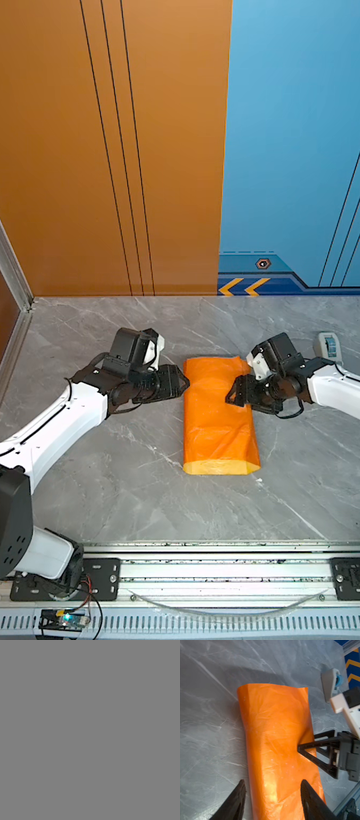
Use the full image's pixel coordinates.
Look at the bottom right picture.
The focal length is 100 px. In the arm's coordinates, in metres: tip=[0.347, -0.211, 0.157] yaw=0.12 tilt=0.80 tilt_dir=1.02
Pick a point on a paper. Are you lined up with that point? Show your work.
Paper: pixel (277, 727)
Spot straight below the gripper: (235, 762)
Error right in the picture: about 0.052 m
Error up in the picture: about 0.064 m
Picture right, in the arm's axes = (cos(yaw), sin(yaw)) = (cos(0.12), sin(0.12)) = (0.993, 0.120)
Picture up, in the arm's axes = (-sin(yaw), cos(yaw)) = (-0.120, 0.993)
Move = error right * picture right + error up * picture up = 0.052 * (0.993, 0.120) + 0.064 * (-0.120, 0.993) = (0.044, 0.070) m
New position = tip + move = (0.347, -0.211) + (0.044, 0.070) = (0.391, -0.141) m
Distance to move = sqrt(0.044^2 + 0.070^2) = 0.083 m
Lined up (within 0.02 m)? 0.083 >= 0.02, so no
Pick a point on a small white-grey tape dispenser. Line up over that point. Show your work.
Small white-grey tape dispenser: pixel (330, 683)
Spot straight below the gripper: (235, 762)
Error right in the picture: about 0.337 m
Error up in the picture: about 0.254 m
Picture right, in the arm's axes = (cos(yaw), sin(yaw)) = (cos(0.12), sin(0.12)) = (0.993, 0.120)
Picture up, in the arm's axes = (-sin(yaw), cos(yaw)) = (-0.120, 0.993)
Move = error right * picture right + error up * picture up = 0.337 * (0.993, 0.120) + 0.254 * (-0.120, 0.993) = (0.304, 0.293) m
New position = tip + move = (0.347, -0.211) + (0.304, 0.293) = (0.651, 0.082) m
Distance to move = sqrt(0.304^2 + 0.293^2) = 0.422 m
Lined up before moving (within 0.02 m)? 0.422 >= 0.02, so no
